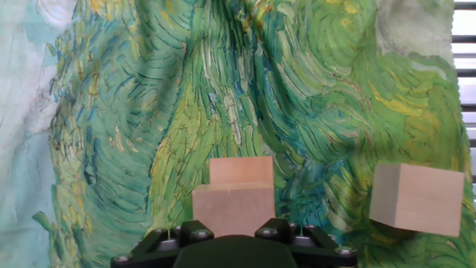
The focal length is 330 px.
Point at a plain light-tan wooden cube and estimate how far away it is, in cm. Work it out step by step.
Position in the image: (417, 192)
Edges: (413, 230), (422, 167)
Apparent size = √((422 − 413)² + (230 − 167)²) = 64 px
Physical size ≈ 5.8 cm
Distance = focal length × physical size / apparent size = 330 × 5.8 / 64 = 29.9 cm
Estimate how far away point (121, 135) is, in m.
0.359
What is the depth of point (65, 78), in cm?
36.1
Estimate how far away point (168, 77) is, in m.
0.363
